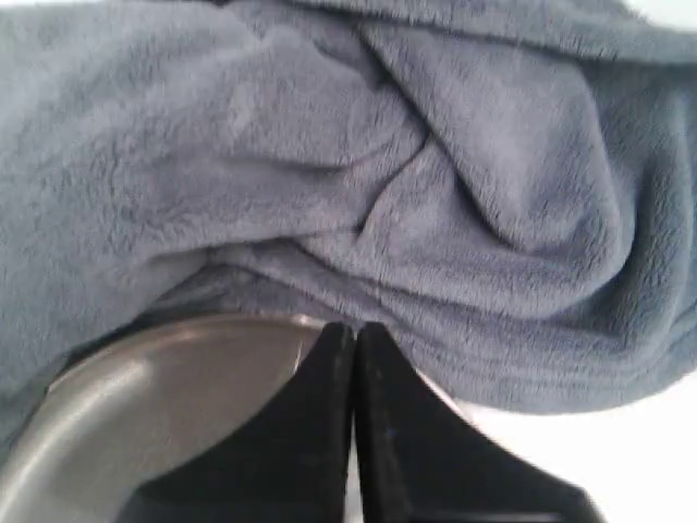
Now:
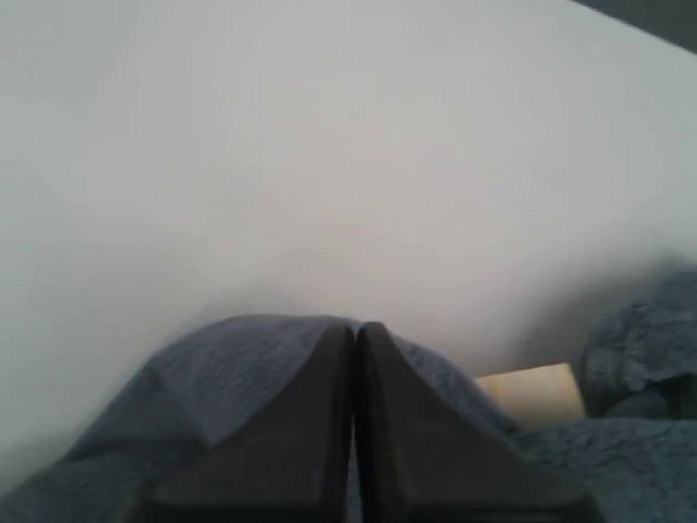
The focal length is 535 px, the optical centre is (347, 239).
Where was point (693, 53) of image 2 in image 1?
out of view
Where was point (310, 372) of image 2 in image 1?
on the gripper
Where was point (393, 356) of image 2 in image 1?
on the gripper
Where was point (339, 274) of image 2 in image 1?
out of view
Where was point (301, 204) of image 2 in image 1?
out of view
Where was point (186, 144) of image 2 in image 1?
out of view
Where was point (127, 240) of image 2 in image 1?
out of view
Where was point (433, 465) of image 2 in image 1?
on the gripper
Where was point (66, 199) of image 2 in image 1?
out of view
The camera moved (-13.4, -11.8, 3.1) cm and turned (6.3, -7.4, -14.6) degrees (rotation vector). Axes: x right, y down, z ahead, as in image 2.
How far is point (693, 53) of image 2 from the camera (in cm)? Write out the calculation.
Match in image 1: out of view, so can't triangulate
Estimated depth ≈ 29.5 cm
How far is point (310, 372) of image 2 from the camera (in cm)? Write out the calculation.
Match in image 1: it moves with the camera, so can't triangulate
Estimated depth ≈ 9.2 cm
